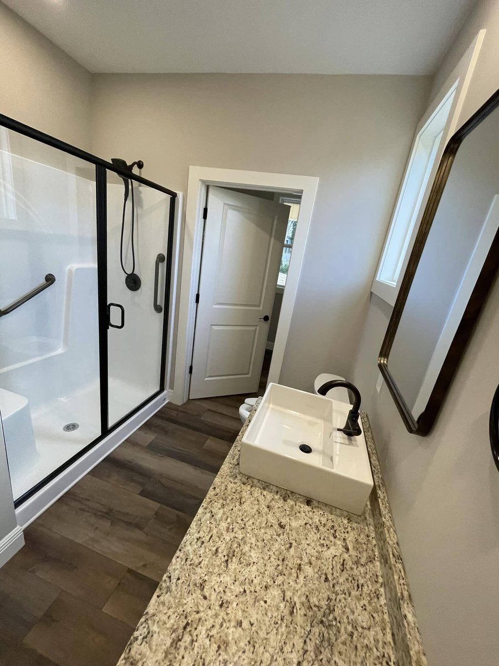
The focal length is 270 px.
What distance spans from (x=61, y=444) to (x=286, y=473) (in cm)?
170

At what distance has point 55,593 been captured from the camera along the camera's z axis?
1196mm

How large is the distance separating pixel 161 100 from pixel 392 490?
2.76 meters

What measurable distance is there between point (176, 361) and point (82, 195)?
1.56 metres

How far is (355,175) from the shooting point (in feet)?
5.88

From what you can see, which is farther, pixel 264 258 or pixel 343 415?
pixel 264 258

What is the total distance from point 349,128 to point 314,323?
1321 millimetres

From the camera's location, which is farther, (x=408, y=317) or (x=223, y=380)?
(x=223, y=380)

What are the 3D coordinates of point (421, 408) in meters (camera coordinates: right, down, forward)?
(0.48, 0.21, 0.75)

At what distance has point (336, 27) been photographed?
136 cm

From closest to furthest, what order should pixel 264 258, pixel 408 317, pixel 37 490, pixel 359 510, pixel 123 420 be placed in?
pixel 359 510
pixel 408 317
pixel 37 490
pixel 123 420
pixel 264 258

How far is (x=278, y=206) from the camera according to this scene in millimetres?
2463

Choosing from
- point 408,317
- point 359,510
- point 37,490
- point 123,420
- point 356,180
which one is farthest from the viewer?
point 123,420

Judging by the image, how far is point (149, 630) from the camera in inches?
21.3

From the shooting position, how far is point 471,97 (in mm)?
906

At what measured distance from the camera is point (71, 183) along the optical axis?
210cm

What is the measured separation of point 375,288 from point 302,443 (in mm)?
1163

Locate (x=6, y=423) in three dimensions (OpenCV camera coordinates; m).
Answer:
(-1.31, 0.49, 1.44)

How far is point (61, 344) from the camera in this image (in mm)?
2264

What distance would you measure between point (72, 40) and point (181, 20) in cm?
91

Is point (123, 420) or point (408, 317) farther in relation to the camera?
point (123, 420)

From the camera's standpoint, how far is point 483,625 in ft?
1.37

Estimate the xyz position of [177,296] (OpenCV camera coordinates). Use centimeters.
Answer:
(-64, -32, 237)
